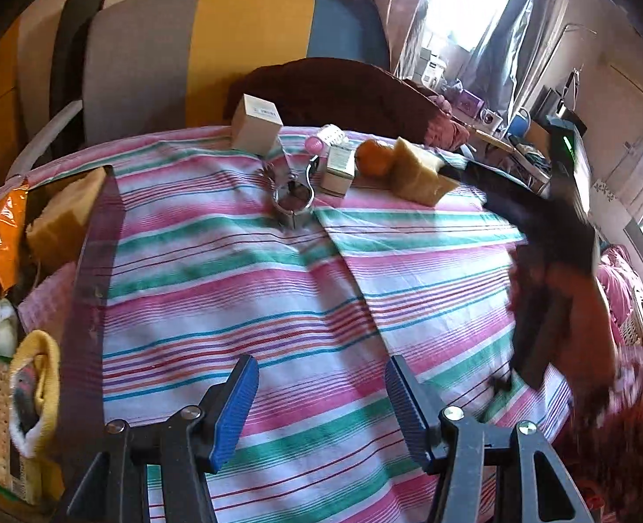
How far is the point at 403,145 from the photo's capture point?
320mm

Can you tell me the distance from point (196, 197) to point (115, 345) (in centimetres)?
15.5

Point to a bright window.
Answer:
(454, 12)

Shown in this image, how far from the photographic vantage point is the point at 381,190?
33.0 cm

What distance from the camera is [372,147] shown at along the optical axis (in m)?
0.32

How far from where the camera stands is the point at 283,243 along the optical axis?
231mm

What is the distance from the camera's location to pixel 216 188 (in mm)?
252

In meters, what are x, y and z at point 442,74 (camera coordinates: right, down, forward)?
(0.631, -1.007, 1.069)

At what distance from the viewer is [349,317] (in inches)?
7.72

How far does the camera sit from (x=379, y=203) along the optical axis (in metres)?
0.31

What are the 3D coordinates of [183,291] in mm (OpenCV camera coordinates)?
(-100, 20, 176)

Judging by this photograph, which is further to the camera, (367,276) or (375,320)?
(367,276)

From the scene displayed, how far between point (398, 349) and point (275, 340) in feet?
0.29

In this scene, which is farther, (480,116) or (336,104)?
(480,116)

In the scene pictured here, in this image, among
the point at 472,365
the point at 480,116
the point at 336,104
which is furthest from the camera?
the point at 480,116

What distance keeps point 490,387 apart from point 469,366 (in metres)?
0.03

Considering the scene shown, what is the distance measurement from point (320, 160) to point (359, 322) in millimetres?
194

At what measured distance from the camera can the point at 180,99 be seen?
0.65 m
